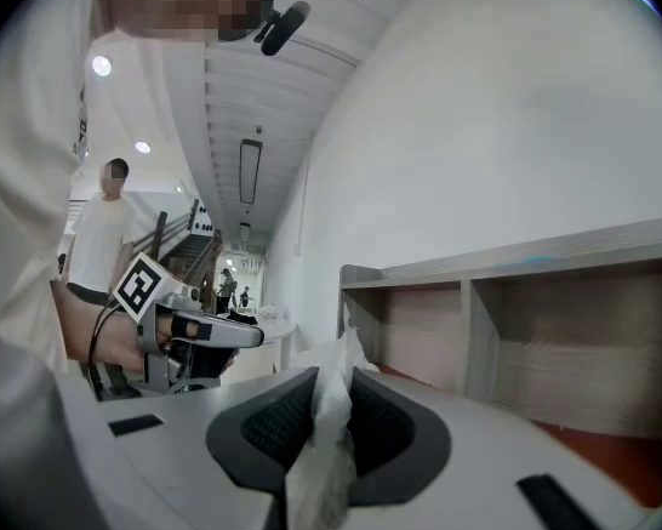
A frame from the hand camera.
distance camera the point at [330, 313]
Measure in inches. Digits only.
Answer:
31.8
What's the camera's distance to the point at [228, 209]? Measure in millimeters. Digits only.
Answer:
3279
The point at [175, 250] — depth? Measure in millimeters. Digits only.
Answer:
3982
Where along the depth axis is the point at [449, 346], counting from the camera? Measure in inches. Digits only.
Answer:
11.6
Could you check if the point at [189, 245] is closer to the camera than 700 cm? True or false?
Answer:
True.
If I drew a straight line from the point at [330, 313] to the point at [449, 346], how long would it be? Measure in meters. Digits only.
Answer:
0.567
